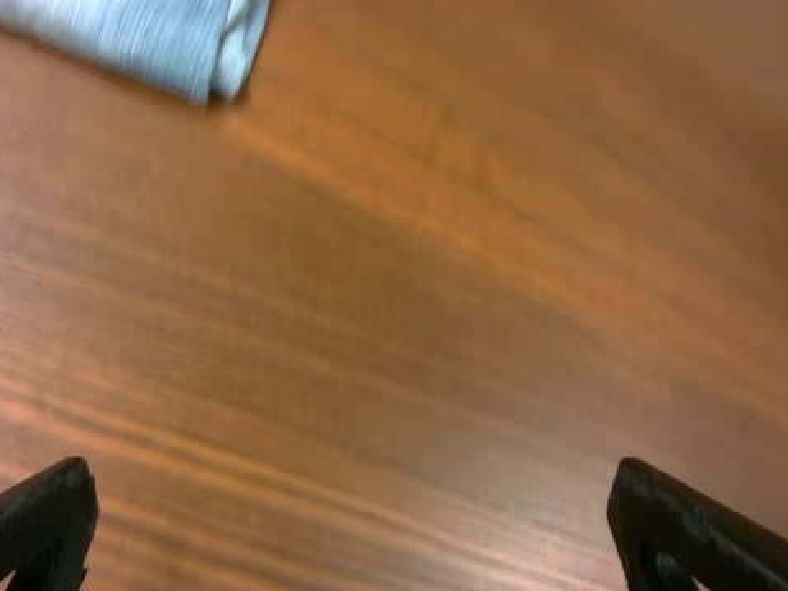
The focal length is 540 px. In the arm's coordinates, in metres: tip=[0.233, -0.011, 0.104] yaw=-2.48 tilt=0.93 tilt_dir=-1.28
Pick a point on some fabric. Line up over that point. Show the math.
Fabric: at (179, 43)
Where the gripper would land: (208, 499)
Error right in the image: about -0.038 m
Error up in the image: about 0.182 m
Image right, in the arm's axes = (cos(yaw), sin(yaw)) = (cos(-2.48), sin(-2.48)) = (-0.789, -0.614)
Image up, in the arm's axes = (-sin(yaw), cos(yaw)) = (0.614, -0.789)
Move = error right * image right + error up * image up = -0.038 * (-0.789, -0.614) + 0.182 * (0.614, -0.789) = (0.142, -0.120) m
New position = tip + move = (0.233, -0.011) + (0.142, -0.120) = (0.375, -0.131) m
Distance to move = sqrt(0.142^2 + (-0.120)^2) = 0.186 m
Lined up already (within 0.02 m)? 0.186 >= 0.02, so no
